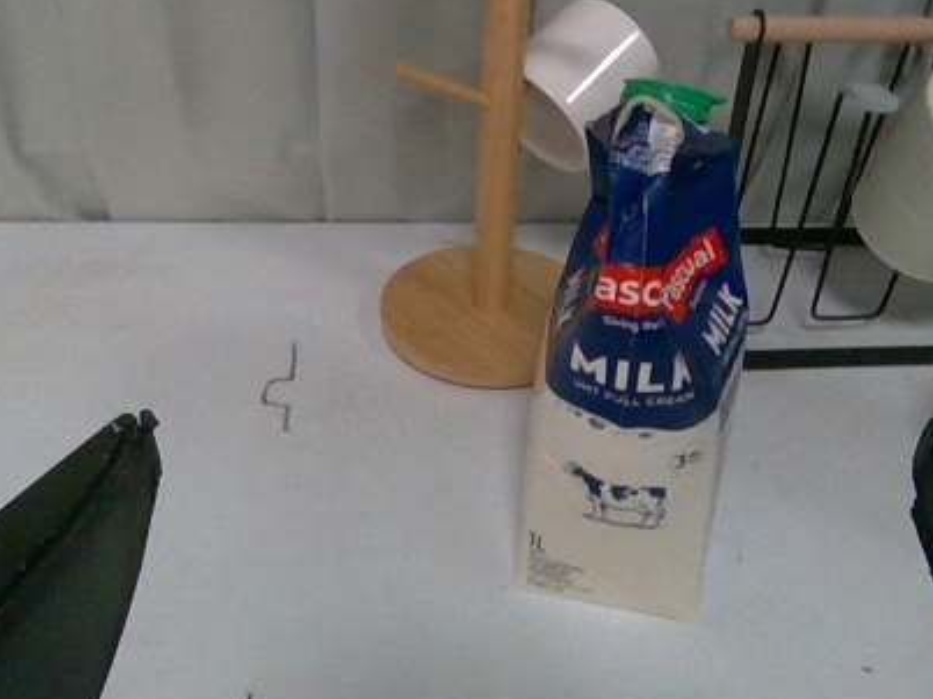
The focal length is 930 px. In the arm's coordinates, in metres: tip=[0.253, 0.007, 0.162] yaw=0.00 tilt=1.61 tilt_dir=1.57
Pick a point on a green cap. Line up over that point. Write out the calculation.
Green cap: at (695, 103)
Going straight down, the gripper lands: below the image
Gap right in the image ≈ 0.078 m
Gap up in the image ≈ 0.206 m
Image right, in the arm's axes = (cos(yaw), sin(yaw)) = (cos(0.00), sin(0.00)) = (1.000, 0.000)
Image up, in the arm's axes = (-sin(yaw), cos(yaw)) = (0.000, 1.000)
Move = gap right · image right + gap up · image up = 0.078 · (1.000, 0.000) + 0.206 · (0.000, 1.000) = (0.078, 0.206) m
New position = tip + move = (0.253, 0.007) + (0.078, 0.206) = (0.331, 0.213) m
Distance to move = √(0.078² + 0.206²) = 0.220 m
Lined up to begin with (within 0.02 m)? 0.220 ≥ 0.02, so no
